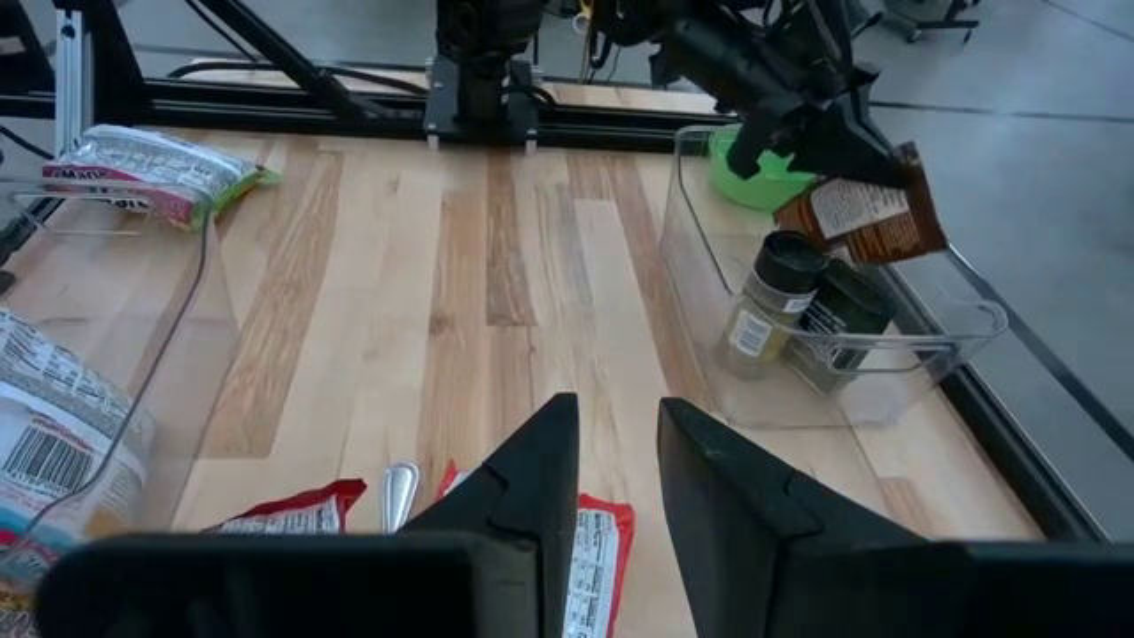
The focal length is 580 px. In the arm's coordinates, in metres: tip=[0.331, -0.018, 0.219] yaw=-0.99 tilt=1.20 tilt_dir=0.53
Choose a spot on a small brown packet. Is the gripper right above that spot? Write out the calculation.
Small brown packet: pixel (869, 211)
Spot straight below the gripper: below the image
Offset right in the image ≈ 0.225 m
Offset up in the image ≈ 0.299 m
Image right, in the arm's axes = (cos(yaw), sin(yaw)) = (cos(-0.99), sin(-0.99)) = (0.549, -0.836)
Image up, in the arm's axes = (-sin(yaw), cos(yaw)) = (0.836, 0.549)
Move = offset right · image right + offset up · image up = 0.225 · (0.549, -0.836) + 0.299 · (0.836, 0.549) = (0.373, -0.024) m
Target = tip + move = (0.331, -0.018) + (0.373, -0.024) = (0.704, -0.042) m
Length of the move = √(0.373² + (-0.024)²) = 0.374 m
Lined up (within 0.02 m)? 0.374 ≥ 0.02, so no
